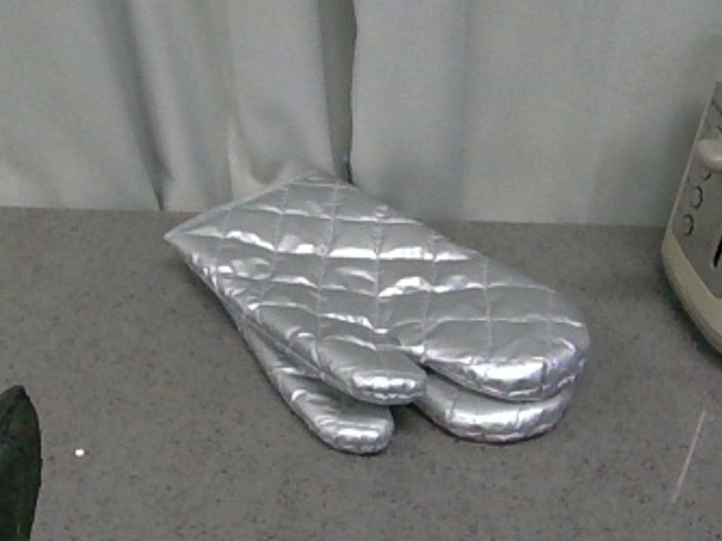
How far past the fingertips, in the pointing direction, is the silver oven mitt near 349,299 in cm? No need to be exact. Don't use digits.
Thirty-seven centimetres
